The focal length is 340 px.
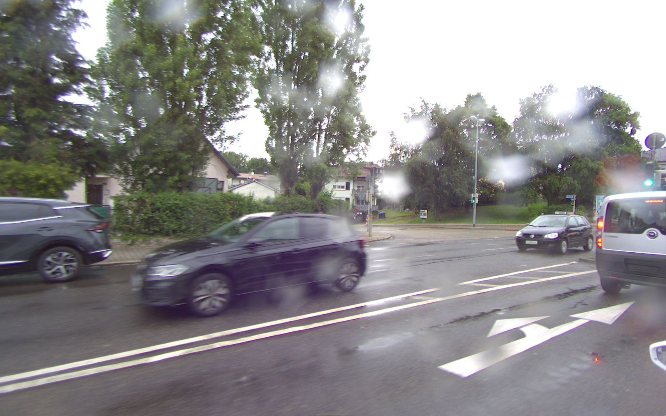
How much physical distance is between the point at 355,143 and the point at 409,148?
3185cm

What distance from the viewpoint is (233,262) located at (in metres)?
5.06

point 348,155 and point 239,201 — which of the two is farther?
point 348,155

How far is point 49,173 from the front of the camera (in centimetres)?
955

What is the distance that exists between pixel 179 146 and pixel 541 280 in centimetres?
1121

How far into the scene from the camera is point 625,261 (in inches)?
219

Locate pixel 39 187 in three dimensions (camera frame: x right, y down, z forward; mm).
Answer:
(-8379, -638, 9660)

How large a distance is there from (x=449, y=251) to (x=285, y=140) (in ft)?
30.9

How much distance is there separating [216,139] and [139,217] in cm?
421

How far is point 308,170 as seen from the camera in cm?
1669

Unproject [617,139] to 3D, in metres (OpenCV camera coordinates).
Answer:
(39.54, -9.61, 47.89)

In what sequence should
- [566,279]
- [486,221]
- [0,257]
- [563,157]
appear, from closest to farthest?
[0,257]
[566,279]
[486,221]
[563,157]

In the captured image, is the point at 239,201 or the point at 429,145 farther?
the point at 429,145

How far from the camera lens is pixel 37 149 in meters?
10.5

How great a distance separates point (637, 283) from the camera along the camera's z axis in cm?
569

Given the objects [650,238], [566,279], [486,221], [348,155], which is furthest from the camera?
[486,221]

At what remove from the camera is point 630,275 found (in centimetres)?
574

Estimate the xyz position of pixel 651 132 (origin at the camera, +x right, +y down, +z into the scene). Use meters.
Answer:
(11.49, -2.72, 12.39)

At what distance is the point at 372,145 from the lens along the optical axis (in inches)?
811

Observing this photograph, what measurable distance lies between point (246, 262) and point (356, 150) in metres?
16.3

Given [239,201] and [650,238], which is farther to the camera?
[239,201]

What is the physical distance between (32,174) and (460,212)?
51.8 metres

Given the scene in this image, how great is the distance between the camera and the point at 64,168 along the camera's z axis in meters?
9.62
